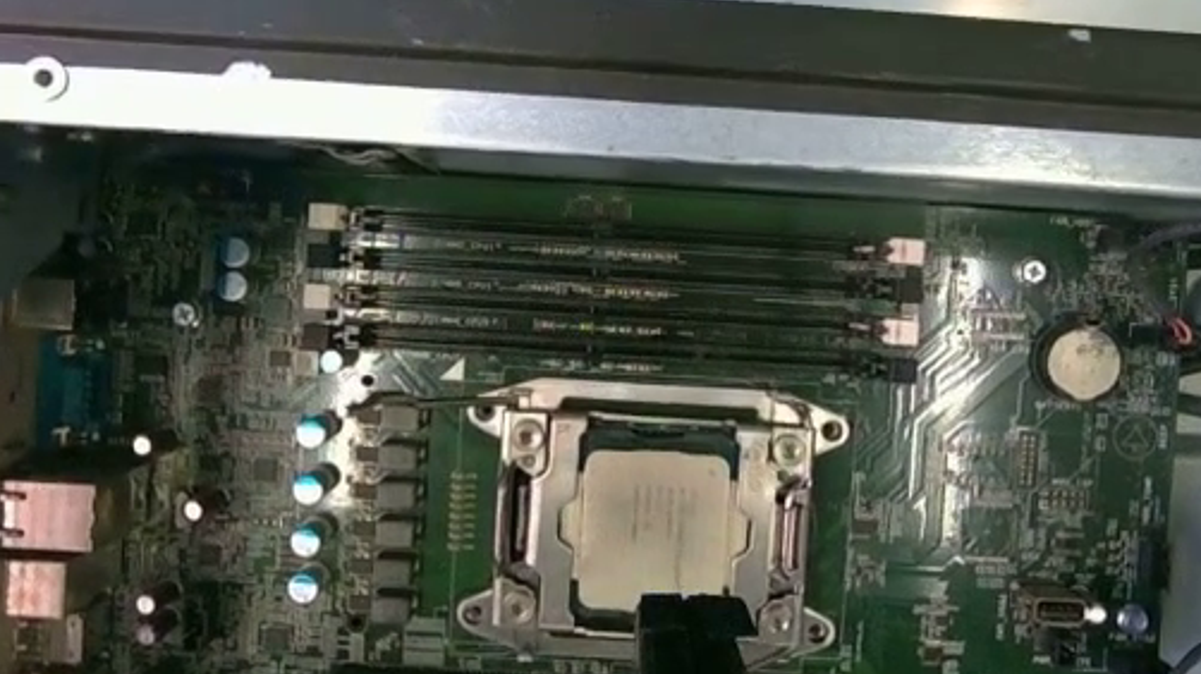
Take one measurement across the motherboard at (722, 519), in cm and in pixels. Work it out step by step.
True size ≈ 30.7 cm
Edges: (1, 490), (1166, 537)
Size in pixels = sqrt((1166 - 1)^2 + (537 - 490)^2) = 1166 px
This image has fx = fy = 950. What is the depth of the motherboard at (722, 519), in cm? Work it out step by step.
Distance = focal length * true size / size in pixels = 950 * 30.7 / 1166 = 25.0 cm
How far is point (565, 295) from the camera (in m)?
0.258
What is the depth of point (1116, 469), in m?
0.264
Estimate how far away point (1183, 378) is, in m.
0.278
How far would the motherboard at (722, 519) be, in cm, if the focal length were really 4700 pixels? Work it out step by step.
Distance = focal length * true size / size in pixels = 4700 * 30.7 / 1166 = 123.7 cm
